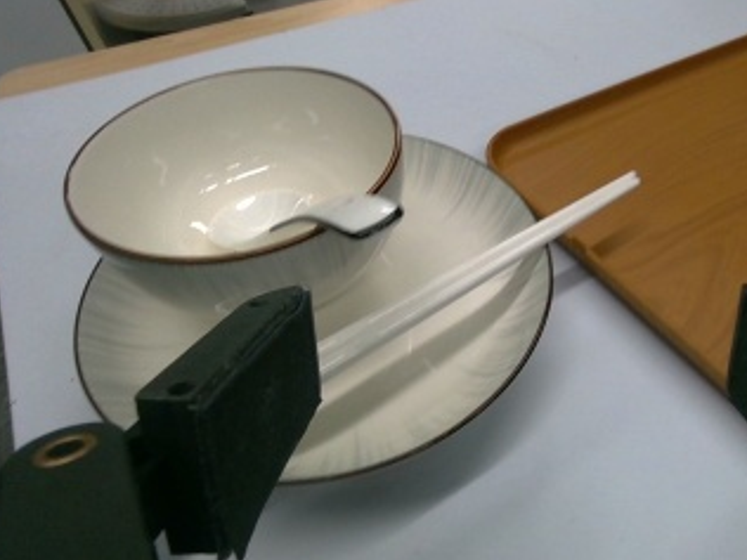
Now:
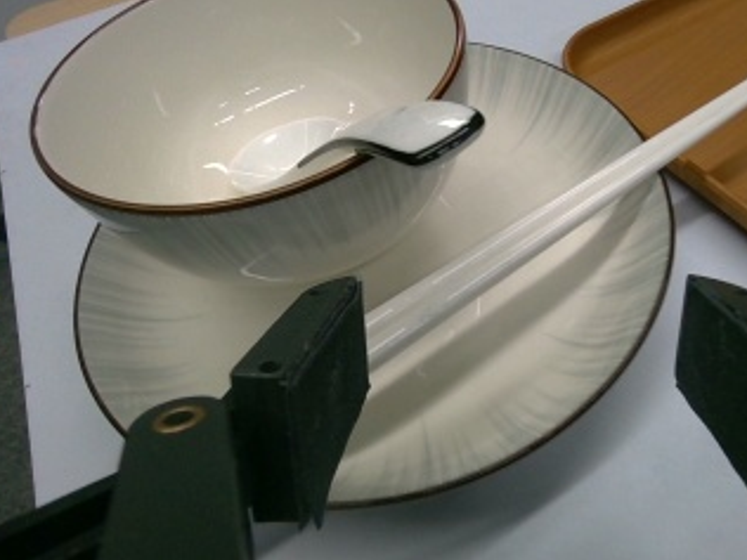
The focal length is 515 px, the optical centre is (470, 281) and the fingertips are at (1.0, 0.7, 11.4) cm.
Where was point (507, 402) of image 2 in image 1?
[422, 415]
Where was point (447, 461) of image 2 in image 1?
[372, 454]
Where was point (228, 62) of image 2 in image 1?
[215, 144]
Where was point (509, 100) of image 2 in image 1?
[440, 184]
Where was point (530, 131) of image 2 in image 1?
[456, 208]
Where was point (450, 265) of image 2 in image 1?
[383, 308]
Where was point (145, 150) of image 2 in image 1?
[145, 209]
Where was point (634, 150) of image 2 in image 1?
[530, 227]
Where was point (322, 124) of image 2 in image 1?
[288, 195]
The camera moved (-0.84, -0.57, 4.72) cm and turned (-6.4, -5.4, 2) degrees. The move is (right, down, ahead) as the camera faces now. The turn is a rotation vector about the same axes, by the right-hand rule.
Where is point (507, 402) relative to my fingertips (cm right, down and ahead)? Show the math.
In image 1: (422, 415)
Lens distortion: small
With the camera's turn undone = (422, 415) rotated by (6.4, 5.4, -2) degrees = (475, 355)
Shift in y = 355 - 402 = -47 px
Pixels from centre = 355 - 281 = 74 px
Depth = (focal length * move down - pixels from centre * move ahead) / shift = (515 * (-0.57) - 74 * 4.72) / (-47) = (-293.55 - 349.28) / (-47) = -642.83 / (-47) = 13.7 cm
Right of the camera = (x - centre x) * depth / focal length = (507 - 470) * 13.7 / 515 = 1.0 cm
Down from the camera = (y - centre y) * depth / focal length = (402 - 281) * 13.7 / 515 = 3.2 cm
From the fingertips = (right, down, depth) - fingertips = (1.0, 3.2, 13.7) - (1.0, 0.7, 11.4) = (0.0, 2.5, 2.3) cm
Would closing now pinch that exact spot? no
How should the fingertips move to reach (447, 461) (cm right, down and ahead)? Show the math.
In image 1: (372, 454)
Lens distortion: small
With the camera's turn undone = (372, 454) rotated by (6.4, 5.4, -2) degrees = (429, 393)
Shift in y = 393 - 461 = -68 px
Pixels from centre = 393 - 281 = 112 px
Depth = (focal length * move down - pixels from centre * move ahead) / shift = (515 * (-0.57) - 112 * 4.72) / (-68) = (-293.55 - 528.64) / (-68) = -822.19 / (-68) = 12.1 cm
Right of the camera = (x - centre x) * depth / focal length = (447 - 470) * 12.1 / 515 = -0.5 cm
Down from the camera = (y - centre y) * depth / focal length = (461 - 281) * 12.1 / 515 = 4.2 cm
From the fingertips = (right, down, depth) - fingertips = (-0.5, 4.2, 12.1) - (1.0, 0.7, 11.4) = (-1.5, 3.5, 0.7) cm
Would closing now pinch that exact spot? no
